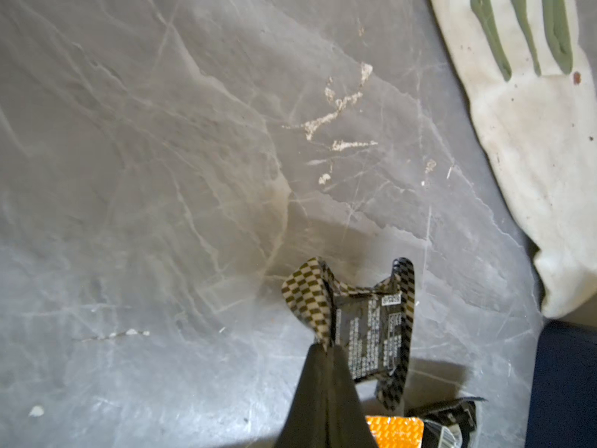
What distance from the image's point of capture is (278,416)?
0.138 m

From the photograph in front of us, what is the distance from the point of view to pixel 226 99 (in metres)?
0.131

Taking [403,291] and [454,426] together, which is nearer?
[403,291]

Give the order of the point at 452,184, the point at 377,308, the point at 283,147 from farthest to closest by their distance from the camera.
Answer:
the point at 452,184
the point at 283,147
the point at 377,308

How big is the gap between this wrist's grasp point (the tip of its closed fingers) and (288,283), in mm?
36

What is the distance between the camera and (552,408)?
16.4cm

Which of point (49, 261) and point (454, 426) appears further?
point (454, 426)

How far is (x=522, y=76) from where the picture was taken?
0.166 m

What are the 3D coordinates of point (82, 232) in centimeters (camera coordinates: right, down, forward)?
(-9.4, 0.3, 11.9)

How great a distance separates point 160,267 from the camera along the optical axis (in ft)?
0.411

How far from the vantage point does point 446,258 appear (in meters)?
0.161

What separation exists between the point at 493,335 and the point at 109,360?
0.231 metres

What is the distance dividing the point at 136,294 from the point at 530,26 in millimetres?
301

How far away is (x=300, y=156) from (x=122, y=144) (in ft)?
0.276

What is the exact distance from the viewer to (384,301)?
0.114 meters

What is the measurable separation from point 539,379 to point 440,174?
6.50 inches

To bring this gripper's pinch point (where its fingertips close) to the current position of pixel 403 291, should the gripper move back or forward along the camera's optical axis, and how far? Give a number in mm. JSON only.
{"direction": "forward", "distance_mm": 24}

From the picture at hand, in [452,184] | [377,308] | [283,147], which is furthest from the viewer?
[452,184]

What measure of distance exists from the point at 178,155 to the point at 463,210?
179 mm

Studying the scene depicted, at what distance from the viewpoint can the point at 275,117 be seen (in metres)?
0.136

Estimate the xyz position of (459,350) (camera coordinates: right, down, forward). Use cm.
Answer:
(11.1, 8.1, 16.4)

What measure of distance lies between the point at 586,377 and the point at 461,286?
0.095m

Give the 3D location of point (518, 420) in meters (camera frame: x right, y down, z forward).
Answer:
(0.165, 0.137, 0.175)

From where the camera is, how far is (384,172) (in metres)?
0.151

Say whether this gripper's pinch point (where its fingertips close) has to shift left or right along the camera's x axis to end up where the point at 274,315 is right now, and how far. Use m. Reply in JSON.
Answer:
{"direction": "left", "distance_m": 0.021}

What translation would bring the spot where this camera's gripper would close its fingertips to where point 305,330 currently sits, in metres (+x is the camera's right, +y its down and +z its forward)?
(-0.004, 0.007, 0.044)

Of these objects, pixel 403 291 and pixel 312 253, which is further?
pixel 312 253
